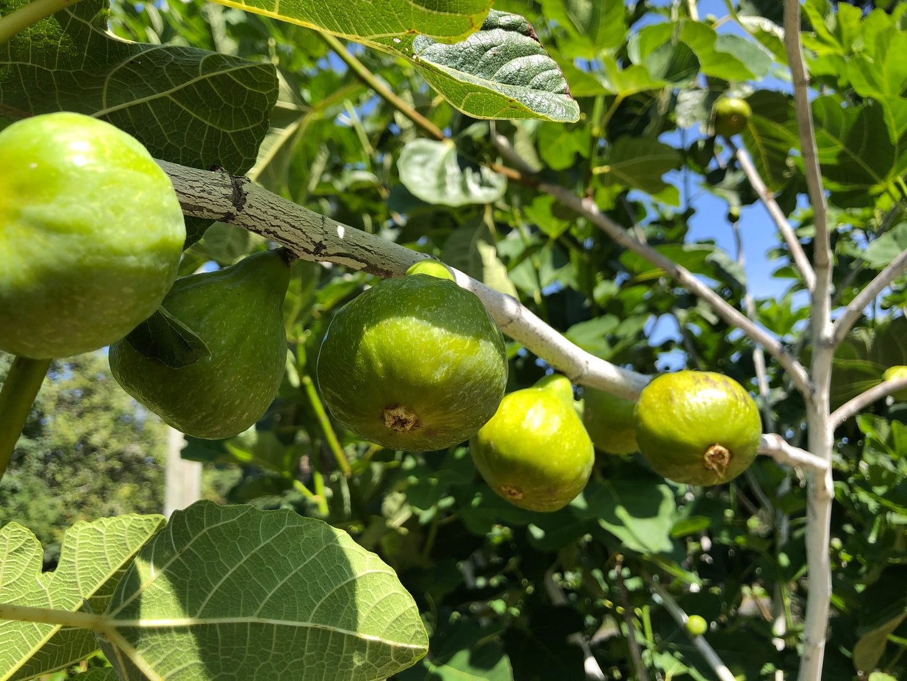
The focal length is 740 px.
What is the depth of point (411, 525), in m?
0.428
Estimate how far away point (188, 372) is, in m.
0.175
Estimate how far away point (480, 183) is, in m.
0.376
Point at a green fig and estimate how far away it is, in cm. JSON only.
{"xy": [413, 364], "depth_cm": 17.3}
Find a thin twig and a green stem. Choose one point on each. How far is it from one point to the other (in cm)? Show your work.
Thin twig: at (685, 281), depth ≈ 33.0 cm
Green stem: at (382, 87), depth ≈ 34.2 cm
Offset in the image plane ≈ 16.4 cm
Depth offset = 34.2 - 33.0 = 1.2 cm
Distance = sqrt(offset in the image plane^2 + depth offset^2) = sqrt(16.4^2 + 1.2^2) = 16.4 cm
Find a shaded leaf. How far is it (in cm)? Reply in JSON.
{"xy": [446, 175], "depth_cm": 37.1}
